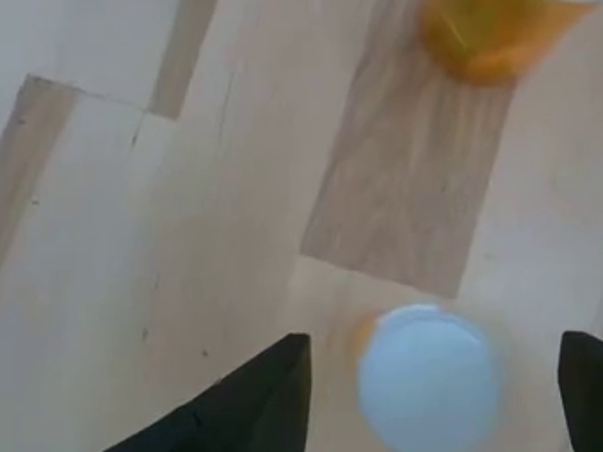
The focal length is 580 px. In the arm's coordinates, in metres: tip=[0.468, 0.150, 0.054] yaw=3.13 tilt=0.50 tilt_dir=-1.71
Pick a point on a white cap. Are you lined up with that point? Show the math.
White cap: pixel (426, 379)
Where the gripper would land: (422, 350)
Error right in the image: about -0.002 m
Error up in the image: about -0.004 m
Image right, in the arm's axes = (cos(yaw), sin(yaw)) = (cos(3.13), sin(3.13)) = (-1.000, 0.012)
Image up, in the arm's axes = (-sin(yaw), cos(yaw)) = (-0.012, -1.000)
Move = error right * image right + error up * image up = -0.002 * (-1.000, 0.012) + (-0.004) * (-0.012, -1.000) = (0.002, 0.004) m
New position = tip + move = (0.468, 0.150) + (0.002, 0.004) = (0.470, 0.154) m
Length of the move = sqrt(0.002^2 + 0.004^2) = 0.004 m
Lined up (within 0.02 m)? 0.004 < 0.02, so yes
